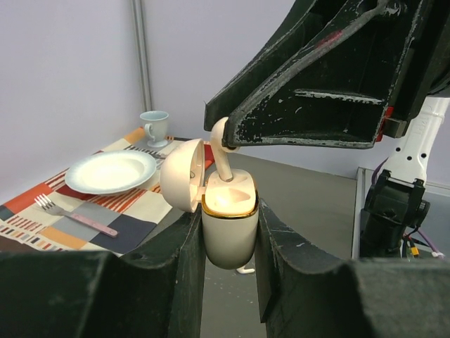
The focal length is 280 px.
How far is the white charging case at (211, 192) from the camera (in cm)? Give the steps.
True size ≈ 5.0 cm
Edges: (178, 146), (253, 249)
Apparent size = √((253 − 178)² + (249 − 146)²) = 127 px
Distance from the camera = focal length × true size / apparent size = 280 × 5.0 / 127 = 11.0 cm
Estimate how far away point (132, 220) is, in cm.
56.3
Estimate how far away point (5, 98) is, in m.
0.578
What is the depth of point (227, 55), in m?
0.791
